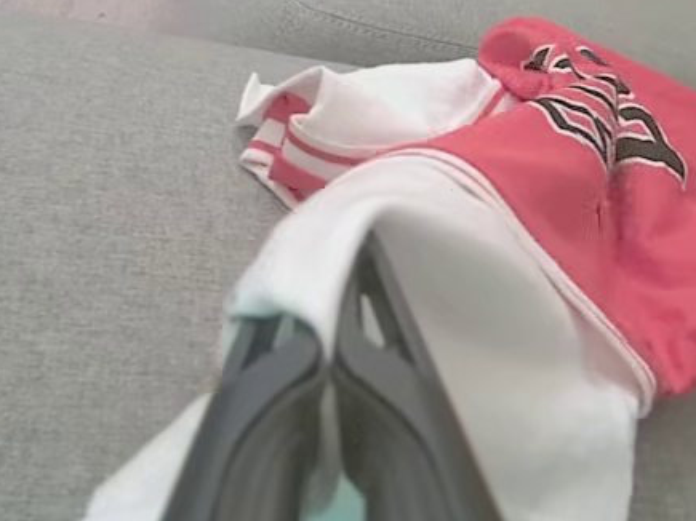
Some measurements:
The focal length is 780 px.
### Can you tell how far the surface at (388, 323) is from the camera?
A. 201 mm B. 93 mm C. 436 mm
B. 93 mm

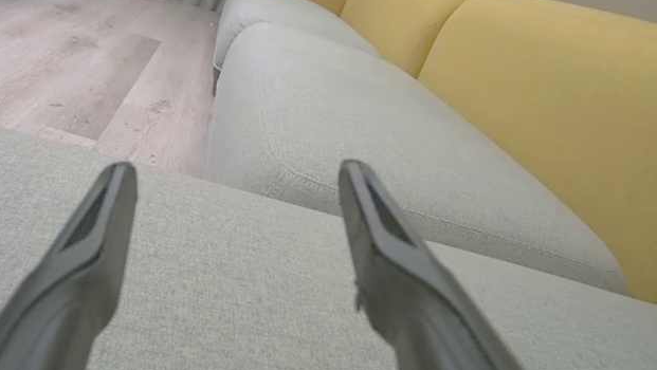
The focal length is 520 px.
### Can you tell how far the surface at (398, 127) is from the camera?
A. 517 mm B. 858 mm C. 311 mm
B. 858 mm

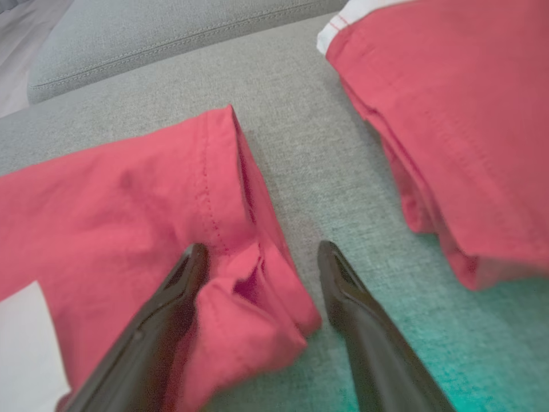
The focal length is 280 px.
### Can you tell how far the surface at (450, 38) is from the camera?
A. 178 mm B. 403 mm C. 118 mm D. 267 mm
C. 118 mm

